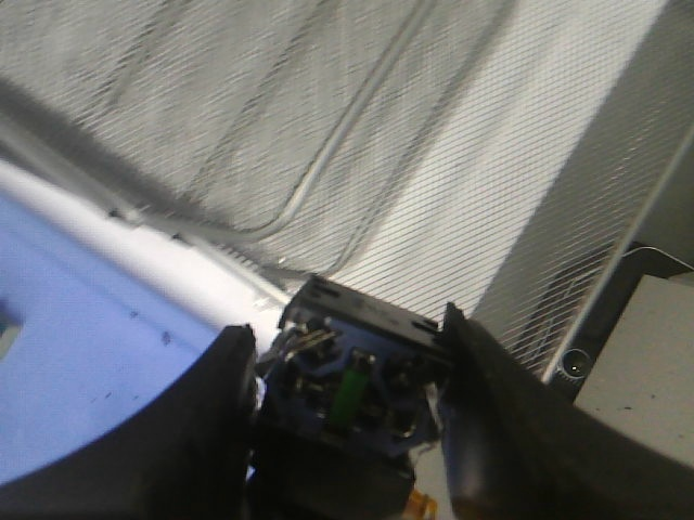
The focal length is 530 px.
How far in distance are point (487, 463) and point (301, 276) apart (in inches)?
8.22

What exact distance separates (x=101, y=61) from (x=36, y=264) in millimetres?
183

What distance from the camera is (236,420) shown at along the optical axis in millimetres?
100

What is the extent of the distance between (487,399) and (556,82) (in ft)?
1.145

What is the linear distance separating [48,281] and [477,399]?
37.6 cm

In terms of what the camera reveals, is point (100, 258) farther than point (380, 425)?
Yes

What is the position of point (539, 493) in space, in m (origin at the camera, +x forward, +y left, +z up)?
(0.069, -0.025, -0.033)

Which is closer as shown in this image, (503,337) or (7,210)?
(503,337)

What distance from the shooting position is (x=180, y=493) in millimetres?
70

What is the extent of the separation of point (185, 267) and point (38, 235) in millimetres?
110

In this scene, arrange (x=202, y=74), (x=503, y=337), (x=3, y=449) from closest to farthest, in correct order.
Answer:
(x=202, y=74) → (x=503, y=337) → (x=3, y=449)

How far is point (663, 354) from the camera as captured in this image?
0.772m

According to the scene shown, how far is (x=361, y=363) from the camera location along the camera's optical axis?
0.106 meters

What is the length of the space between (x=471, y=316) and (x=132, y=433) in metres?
0.315

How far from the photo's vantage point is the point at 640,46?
1.263 ft

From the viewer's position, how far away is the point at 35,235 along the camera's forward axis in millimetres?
389

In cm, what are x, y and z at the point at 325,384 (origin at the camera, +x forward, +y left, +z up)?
(10.6, 0.4, -2.9)

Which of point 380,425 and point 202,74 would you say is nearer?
point 380,425

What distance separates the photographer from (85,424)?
14.60 inches

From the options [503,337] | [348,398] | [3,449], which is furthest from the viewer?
[3,449]

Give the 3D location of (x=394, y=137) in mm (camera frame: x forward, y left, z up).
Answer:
(386, -33, 72)

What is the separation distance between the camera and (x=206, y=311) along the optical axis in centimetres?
38.2

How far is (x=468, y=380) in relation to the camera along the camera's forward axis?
10.2cm
